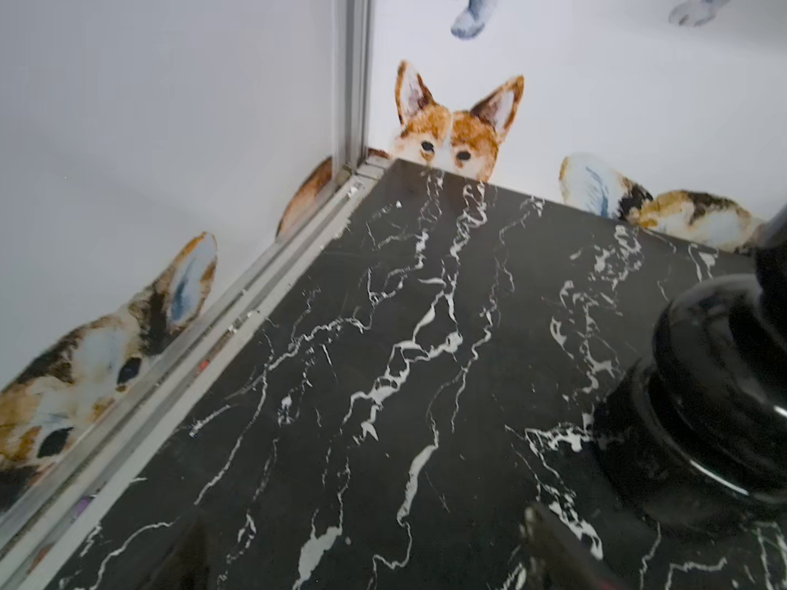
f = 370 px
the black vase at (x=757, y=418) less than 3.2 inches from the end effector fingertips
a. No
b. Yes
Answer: a.
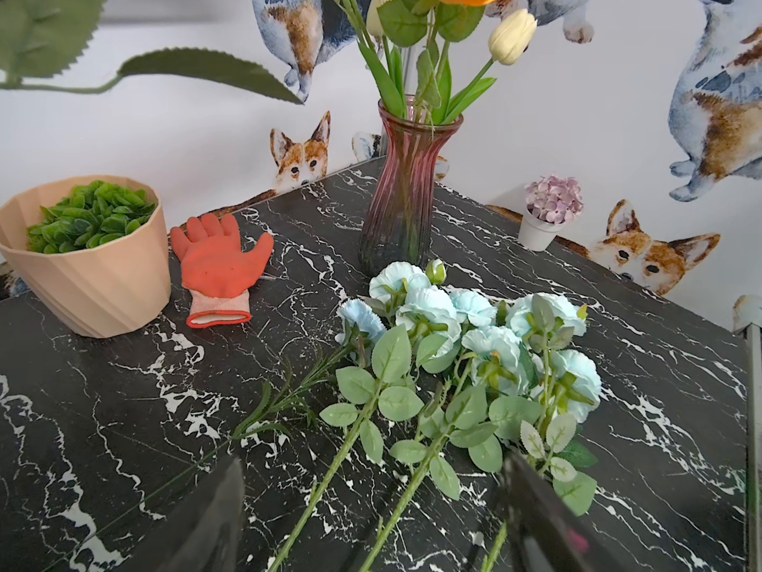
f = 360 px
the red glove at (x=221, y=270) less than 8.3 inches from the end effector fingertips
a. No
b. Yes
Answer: a.
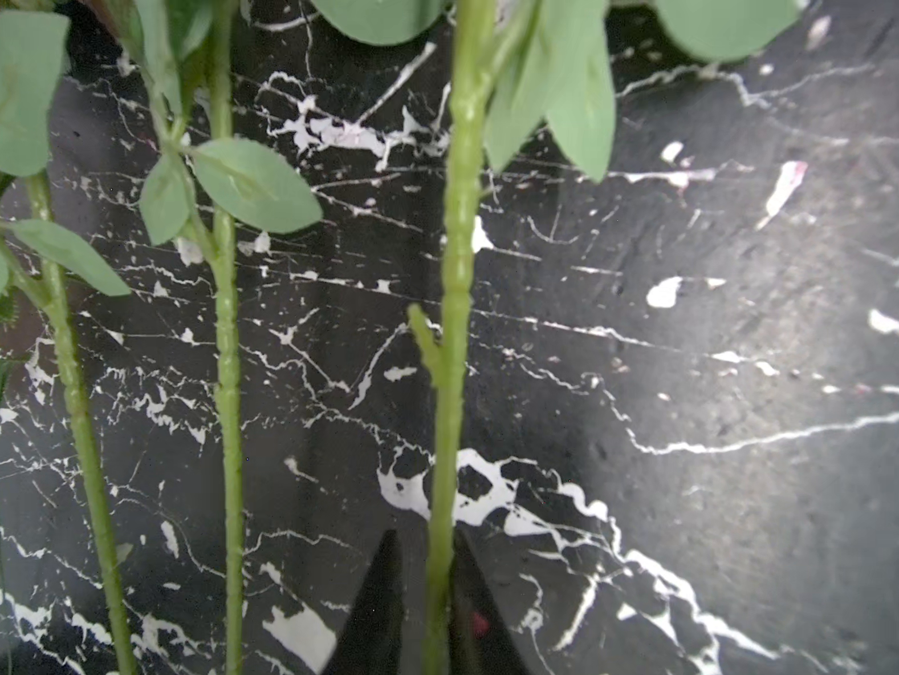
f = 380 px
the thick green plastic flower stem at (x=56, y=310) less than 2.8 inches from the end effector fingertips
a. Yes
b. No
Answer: b.
